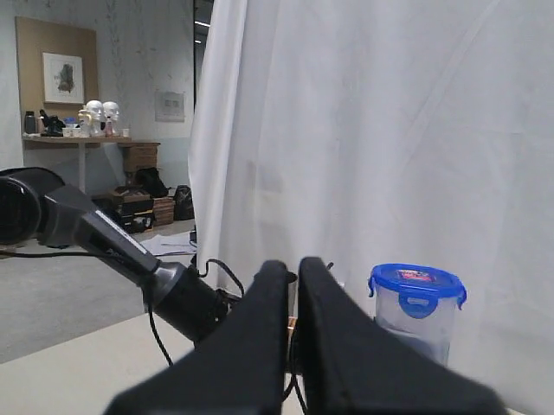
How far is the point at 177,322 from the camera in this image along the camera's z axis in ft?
1.675

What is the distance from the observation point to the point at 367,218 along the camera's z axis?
0.851 m

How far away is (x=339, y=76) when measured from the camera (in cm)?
84.3

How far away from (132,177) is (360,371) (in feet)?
15.851

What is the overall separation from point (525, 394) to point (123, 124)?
440.5cm

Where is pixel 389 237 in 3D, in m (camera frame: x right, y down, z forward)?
(0.220, 0.090, 0.826)

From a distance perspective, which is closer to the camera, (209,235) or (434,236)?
(434,236)

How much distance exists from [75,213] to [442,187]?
0.583 meters

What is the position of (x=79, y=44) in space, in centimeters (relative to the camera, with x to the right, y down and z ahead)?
(-186.0, -138.2, 406.8)

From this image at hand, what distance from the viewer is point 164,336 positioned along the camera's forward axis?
0.913 metres

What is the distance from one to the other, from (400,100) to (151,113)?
4292 millimetres

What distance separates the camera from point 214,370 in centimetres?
6.3

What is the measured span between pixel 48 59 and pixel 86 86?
1.284 feet

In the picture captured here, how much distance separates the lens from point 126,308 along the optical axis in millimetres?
2878

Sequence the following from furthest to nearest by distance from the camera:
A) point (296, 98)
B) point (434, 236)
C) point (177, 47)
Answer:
point (177, 47), point (296, 98), point (434, 236)

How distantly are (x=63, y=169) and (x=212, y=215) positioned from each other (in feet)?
11.801

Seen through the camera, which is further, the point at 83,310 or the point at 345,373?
the point at 83,310

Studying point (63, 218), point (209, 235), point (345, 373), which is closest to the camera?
point (345, 373)

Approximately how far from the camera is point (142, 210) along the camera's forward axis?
4522 millimetres

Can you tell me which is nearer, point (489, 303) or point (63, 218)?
point (63, 218)

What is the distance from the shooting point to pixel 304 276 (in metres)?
0.102

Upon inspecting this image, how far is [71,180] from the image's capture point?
420.7cm

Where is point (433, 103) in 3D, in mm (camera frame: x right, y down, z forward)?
(271, -151, 740)
